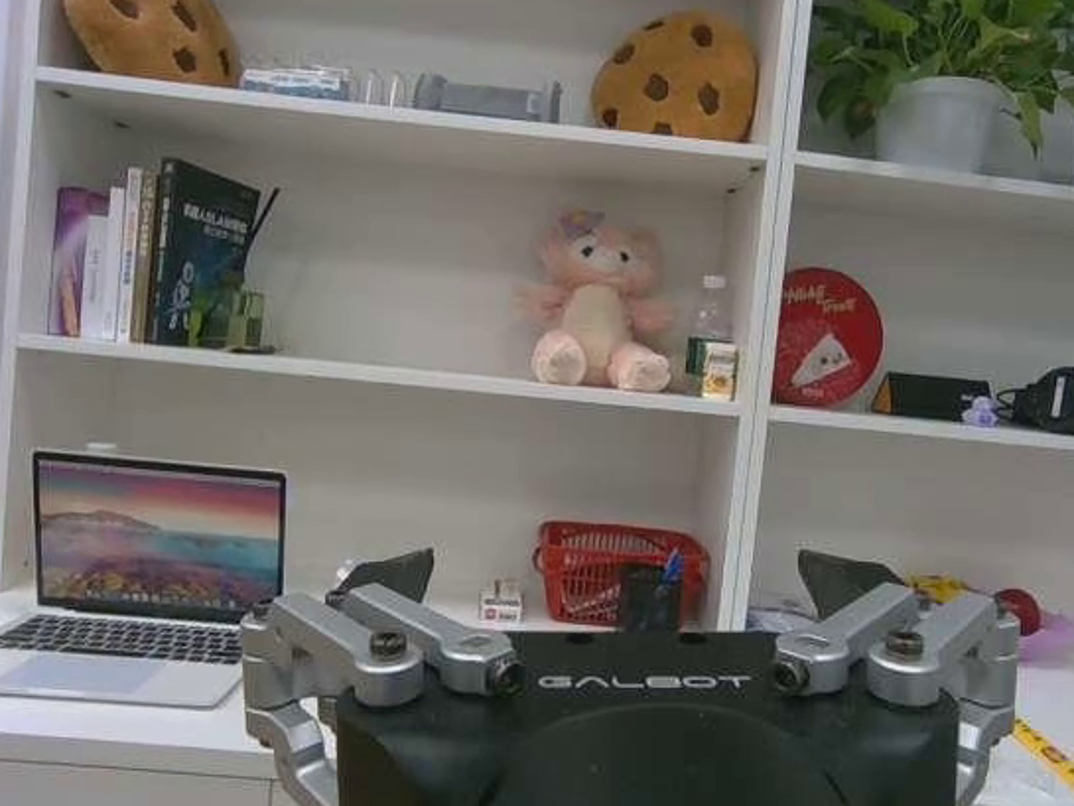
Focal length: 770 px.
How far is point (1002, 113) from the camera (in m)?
1.213
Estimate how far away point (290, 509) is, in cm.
125.6
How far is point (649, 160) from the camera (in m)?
1.082
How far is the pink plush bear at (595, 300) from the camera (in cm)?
116.7
